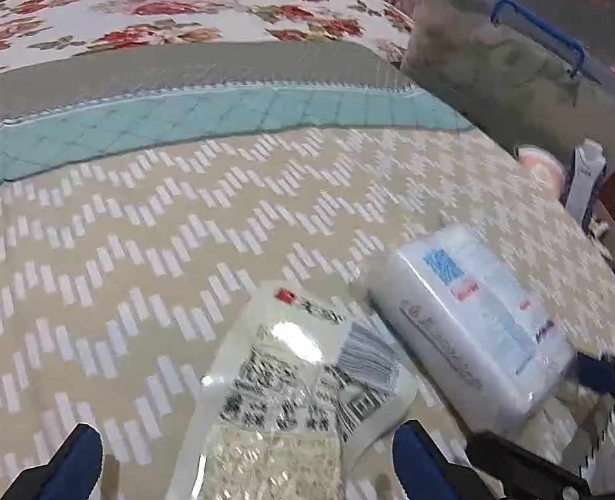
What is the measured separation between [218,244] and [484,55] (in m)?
0.584

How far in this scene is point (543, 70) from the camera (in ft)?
1.597

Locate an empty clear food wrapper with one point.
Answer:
[279, 440]

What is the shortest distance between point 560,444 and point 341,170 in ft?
0.715

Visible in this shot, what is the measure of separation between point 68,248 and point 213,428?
4.26 inches

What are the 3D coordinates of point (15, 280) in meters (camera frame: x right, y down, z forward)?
(-0.128, 0.008, 0.140)

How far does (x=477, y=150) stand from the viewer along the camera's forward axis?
39.2 cm

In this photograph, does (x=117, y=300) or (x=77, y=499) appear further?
(x=117, y=300)

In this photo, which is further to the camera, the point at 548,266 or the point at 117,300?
the point at 548,266

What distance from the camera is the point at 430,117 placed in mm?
413

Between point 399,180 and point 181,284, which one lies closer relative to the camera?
point 181,284

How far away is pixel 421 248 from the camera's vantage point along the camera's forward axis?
177mm

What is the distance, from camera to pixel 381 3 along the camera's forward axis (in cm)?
112.0

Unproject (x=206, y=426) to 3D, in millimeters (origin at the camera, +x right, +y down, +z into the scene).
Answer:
(-35, 62, 127)

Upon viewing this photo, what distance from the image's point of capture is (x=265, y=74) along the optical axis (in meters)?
0.373

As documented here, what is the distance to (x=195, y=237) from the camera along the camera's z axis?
0.612 ft

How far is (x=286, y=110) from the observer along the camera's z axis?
0.315 metres

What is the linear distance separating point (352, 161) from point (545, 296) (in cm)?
17.0

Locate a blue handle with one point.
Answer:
[541,25]
